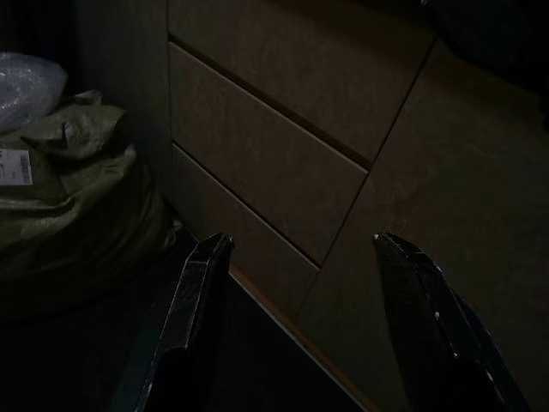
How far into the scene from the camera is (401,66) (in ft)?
1.31

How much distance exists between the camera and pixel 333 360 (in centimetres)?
76.4

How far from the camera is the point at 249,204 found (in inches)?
28.12

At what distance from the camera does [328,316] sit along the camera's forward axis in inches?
27.64

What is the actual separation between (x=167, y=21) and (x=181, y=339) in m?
0.70

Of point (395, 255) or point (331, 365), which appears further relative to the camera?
point (331, 365)

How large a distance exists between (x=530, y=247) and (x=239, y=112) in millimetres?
467

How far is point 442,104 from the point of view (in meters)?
0.39

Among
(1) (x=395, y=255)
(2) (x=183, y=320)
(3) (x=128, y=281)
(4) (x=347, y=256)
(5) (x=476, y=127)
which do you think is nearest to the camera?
(2) (x=183, y=320)

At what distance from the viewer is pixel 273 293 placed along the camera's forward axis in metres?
0.81

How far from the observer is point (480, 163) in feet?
1.28

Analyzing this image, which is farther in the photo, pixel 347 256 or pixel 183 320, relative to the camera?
pixel 347 256

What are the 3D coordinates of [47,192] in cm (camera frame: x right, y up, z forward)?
(-42.9, 1.2, 63.9)

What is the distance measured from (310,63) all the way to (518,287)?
1.268 feet

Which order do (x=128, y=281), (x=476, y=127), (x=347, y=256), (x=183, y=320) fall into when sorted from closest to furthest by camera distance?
(x=183, y=320), (x=476, y=127), (x=347, y=256), (x=128, y=281)

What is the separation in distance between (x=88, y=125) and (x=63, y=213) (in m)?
0.20

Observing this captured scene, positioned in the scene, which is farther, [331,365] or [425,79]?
[331,365]

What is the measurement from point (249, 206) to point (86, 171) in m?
0.35

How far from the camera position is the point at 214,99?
2.111 ft

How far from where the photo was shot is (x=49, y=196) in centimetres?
64.0

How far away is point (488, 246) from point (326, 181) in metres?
0.23

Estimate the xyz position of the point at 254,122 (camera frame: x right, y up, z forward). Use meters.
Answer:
(-0.042, 0.133, 0.598)

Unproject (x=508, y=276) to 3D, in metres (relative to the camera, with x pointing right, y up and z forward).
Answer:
(0.281, -0.095, 0.423)
